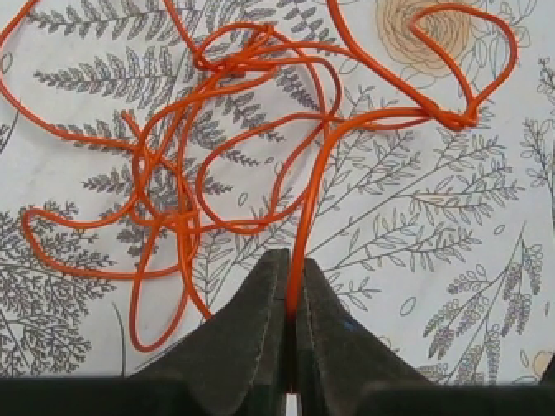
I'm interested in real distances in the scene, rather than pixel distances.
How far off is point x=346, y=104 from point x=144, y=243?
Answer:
approximately 86 mm
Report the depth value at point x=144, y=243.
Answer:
approximately 215 mm
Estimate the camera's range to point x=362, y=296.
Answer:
approximately 231 mm
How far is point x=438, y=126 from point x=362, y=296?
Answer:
approximately 70 mm
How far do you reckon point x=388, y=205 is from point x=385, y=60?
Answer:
approximately 54 mm
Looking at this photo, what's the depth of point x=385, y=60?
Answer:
approximately 238 mm
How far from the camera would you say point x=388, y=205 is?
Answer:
approximately 235 mm
